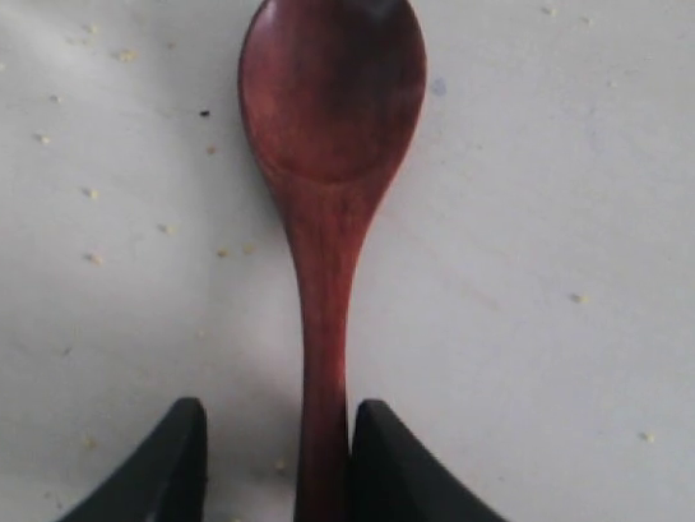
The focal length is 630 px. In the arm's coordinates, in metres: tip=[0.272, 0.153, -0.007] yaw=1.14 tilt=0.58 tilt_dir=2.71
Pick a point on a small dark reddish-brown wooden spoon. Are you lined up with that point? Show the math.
Small dark reddish-brown wooden spoon: pixel (330, 69)
Where the gripper would land: (281, 445)
Error right in the image ≈ 0.008 m
Error up in the image ≈ 0.073 m
Image right, in the arm's axes = (cos(yaw), sin(yaw)) = (cos(1.14), sin(1.14)) = (0.418, 0.909)
Image up, in the arm's axes = (-sin(yaw), cos(yaw)) = (-0.909, 0.418)
Move = error right × image right + error up × image up = 0.008 × (0.418, 0.909) + 0.073 × (-0.909, 0.418) = (-0.063, 0.038) m
Goal = tip + move = (0.272, 0.153) + (-0.063, 0.038) = (0.209, 0.191) m
Length of the move = √((-0.063)² + 0.038²) = 0.074 m
Lined up (within 0.02 m)? 0.074 ≥ 0.02, so no
